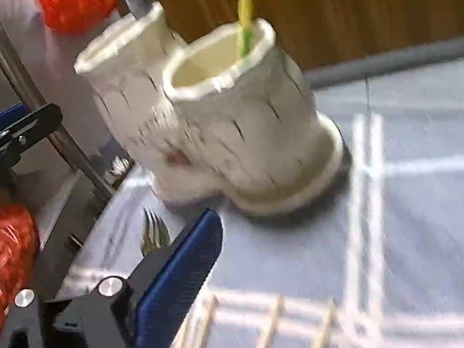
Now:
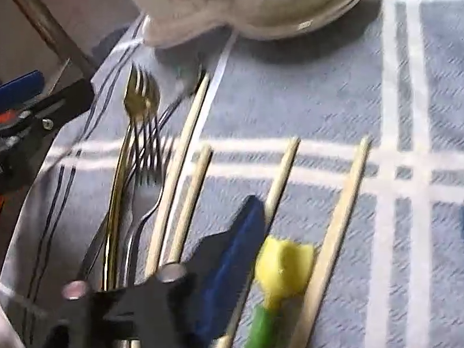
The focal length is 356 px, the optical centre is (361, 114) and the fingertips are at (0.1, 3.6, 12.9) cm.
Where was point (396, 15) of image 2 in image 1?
[362, 187]
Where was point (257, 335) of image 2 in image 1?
out of view
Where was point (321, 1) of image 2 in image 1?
[296, 182]
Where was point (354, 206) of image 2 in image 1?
out of view
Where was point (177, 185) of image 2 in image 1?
[190, 324]
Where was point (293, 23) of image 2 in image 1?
[274, 202]
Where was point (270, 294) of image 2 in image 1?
out of view
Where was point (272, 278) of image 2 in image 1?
out of view
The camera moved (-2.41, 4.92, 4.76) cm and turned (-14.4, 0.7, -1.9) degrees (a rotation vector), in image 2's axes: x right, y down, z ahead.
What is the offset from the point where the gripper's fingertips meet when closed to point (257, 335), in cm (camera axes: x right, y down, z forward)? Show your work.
Same point in image 1: out of view, so can't triangulate
Depth: about 11.5 cm
Right of the camera: about -4.1 cm
Down from the camera: about 8.7 cm
From the fingertips = (right, down, depth) - fingertips = (-4.1, 8.7, 11.5) - (0.1, 3.6, 12.9) = (-4.2, 5.1, -1.4) cm
Between the fingers? no
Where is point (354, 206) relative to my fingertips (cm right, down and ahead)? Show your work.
Same point in image 1: out of view, so can't triangulate
Depth: about 14.6 cm
Right of the camera = (x - centre x) * depth / focal length = (354 - 361) * 14.6 / 356 = -0.3 cm
Down from the camera = (y - centre y) * depth / focal length = (206 - 114) * 14.6 / 356 = 3.8 cm
From the fingertips = (right, down, depth) - fingertips = (-0.3, 3.8, 14.6) - (0.1, 3.6, 12.9) = (-0.4, 0.2, 1.7) cm
Between the fingers? no
